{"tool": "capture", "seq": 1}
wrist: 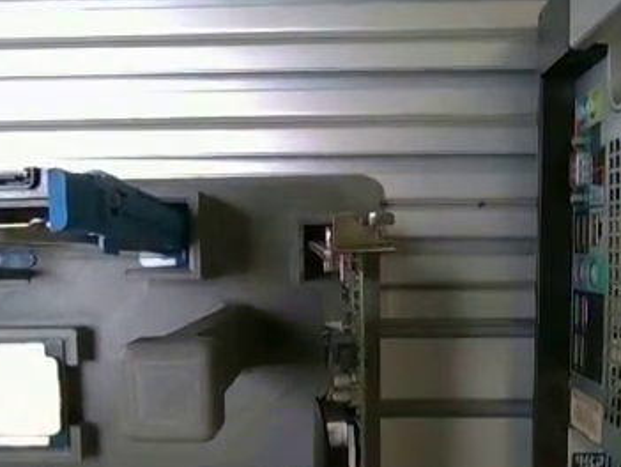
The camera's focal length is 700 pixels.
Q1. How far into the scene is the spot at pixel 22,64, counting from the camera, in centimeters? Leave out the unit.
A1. 35.3

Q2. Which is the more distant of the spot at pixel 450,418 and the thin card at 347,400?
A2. spot at pixel 450,418

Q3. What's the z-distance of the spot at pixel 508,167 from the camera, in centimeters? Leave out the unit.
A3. 33.9

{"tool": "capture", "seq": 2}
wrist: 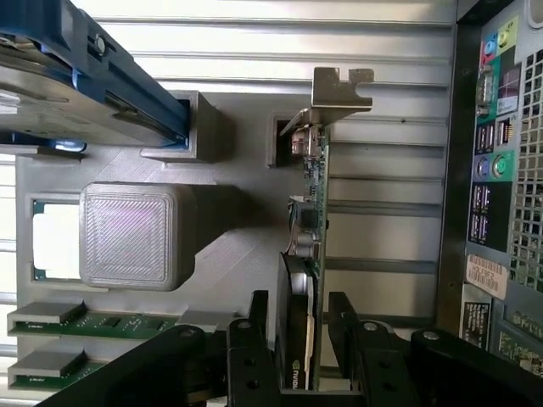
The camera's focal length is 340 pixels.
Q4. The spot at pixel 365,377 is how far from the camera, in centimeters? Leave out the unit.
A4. 7.7

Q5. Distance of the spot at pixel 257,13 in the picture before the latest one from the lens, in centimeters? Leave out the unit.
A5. 34.8

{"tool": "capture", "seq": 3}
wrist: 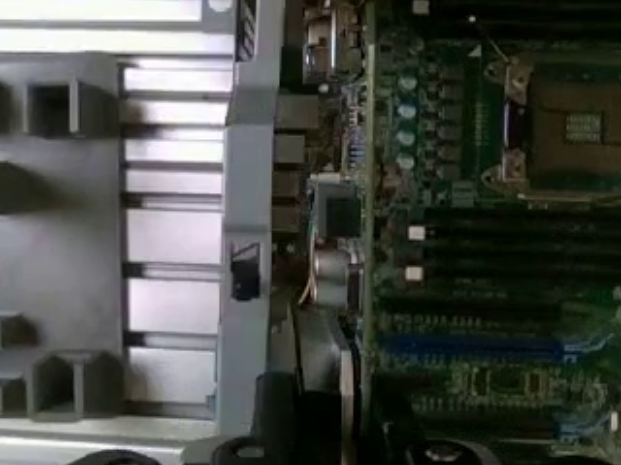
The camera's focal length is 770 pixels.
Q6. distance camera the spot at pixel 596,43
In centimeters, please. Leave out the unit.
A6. 39.9

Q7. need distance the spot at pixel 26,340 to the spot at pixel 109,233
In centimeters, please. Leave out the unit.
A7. 7.7

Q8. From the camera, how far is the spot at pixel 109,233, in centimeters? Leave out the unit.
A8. 42.9

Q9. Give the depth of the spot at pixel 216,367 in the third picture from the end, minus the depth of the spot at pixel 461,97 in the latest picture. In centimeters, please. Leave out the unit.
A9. -20.0

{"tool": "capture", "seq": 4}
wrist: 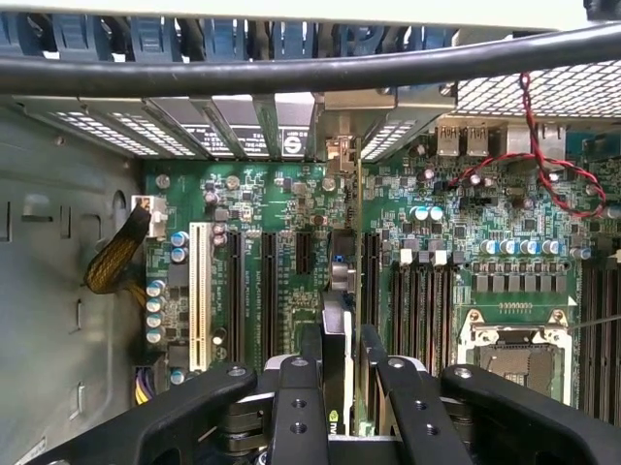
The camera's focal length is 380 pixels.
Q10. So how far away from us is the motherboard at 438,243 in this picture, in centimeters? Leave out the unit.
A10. 23.7

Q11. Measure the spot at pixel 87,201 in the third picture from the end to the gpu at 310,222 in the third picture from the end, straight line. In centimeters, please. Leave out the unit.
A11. 9.8

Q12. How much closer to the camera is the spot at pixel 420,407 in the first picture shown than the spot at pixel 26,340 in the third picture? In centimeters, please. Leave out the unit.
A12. 9.1

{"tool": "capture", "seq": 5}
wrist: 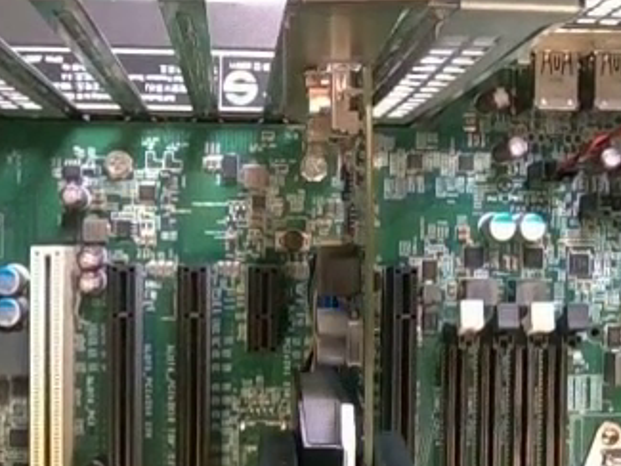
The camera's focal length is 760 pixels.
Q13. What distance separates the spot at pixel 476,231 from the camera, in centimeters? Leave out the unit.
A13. 23.4

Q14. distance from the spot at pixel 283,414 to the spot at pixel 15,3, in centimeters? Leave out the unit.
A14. 14.6

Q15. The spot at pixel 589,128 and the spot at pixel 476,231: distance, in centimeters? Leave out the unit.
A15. 4.8

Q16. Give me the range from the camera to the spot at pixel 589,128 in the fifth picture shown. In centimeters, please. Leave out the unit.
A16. 23.7

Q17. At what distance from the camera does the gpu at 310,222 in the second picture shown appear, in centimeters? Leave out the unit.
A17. 15.7

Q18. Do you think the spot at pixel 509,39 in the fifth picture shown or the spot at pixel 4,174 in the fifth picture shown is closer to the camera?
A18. spot at pixel 509,39 in the fifth picture shown

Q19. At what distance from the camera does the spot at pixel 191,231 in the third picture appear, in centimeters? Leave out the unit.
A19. 43.2

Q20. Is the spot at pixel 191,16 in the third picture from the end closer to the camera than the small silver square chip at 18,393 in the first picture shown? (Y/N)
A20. N.

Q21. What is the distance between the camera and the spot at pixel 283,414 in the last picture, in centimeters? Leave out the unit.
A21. 22.6

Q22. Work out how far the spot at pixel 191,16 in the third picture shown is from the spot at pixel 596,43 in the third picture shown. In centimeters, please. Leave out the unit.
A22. 22.0

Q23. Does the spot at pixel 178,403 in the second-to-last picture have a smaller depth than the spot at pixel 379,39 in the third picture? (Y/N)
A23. Y.

